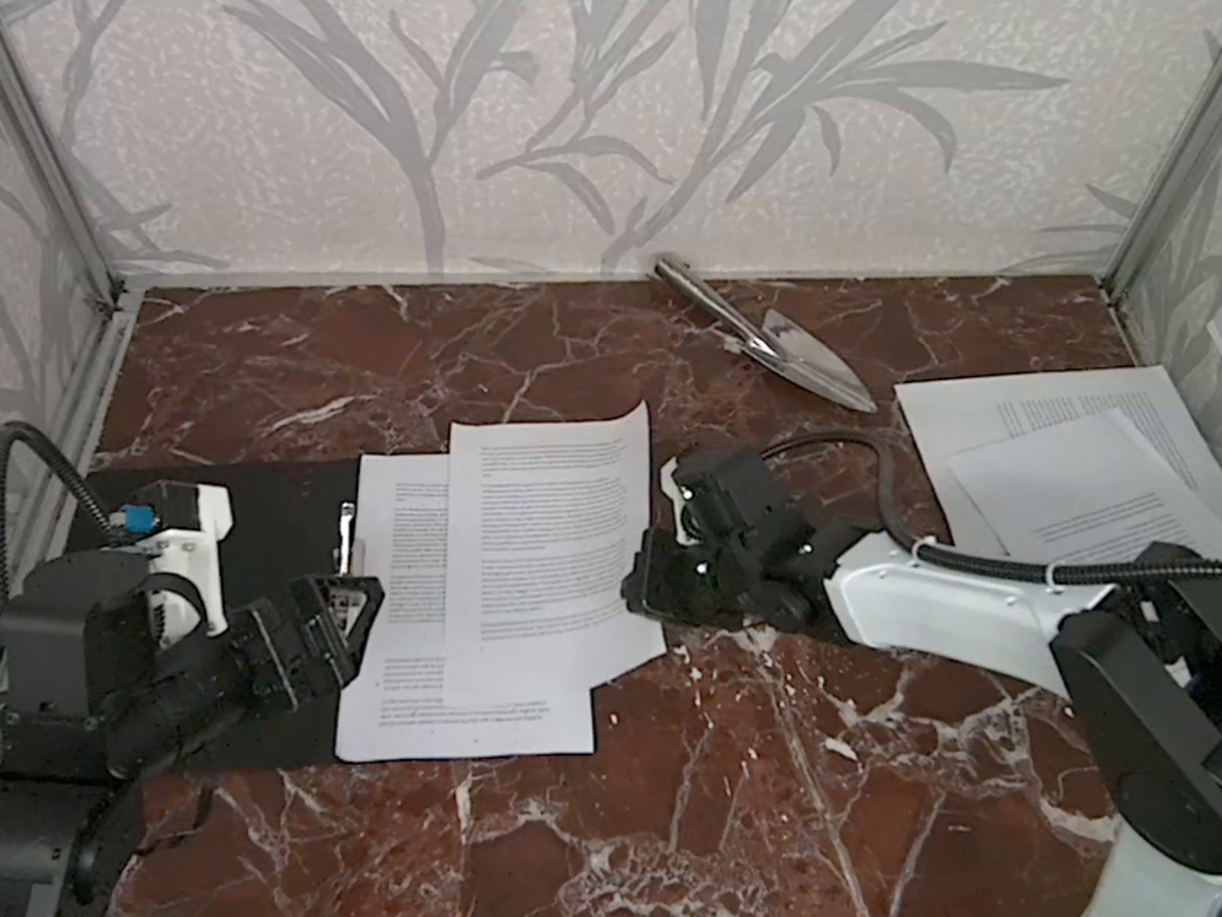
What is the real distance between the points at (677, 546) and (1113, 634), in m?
0.391
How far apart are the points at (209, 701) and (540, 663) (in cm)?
40.5
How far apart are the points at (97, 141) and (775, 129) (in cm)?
71.5
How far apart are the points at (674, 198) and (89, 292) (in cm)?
68.4
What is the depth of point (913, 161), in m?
1.165
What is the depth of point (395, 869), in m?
0.835
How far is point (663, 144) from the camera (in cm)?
114.1
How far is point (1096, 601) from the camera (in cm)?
52.6
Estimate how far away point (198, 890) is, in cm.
82.5
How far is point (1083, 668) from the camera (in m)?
0.494
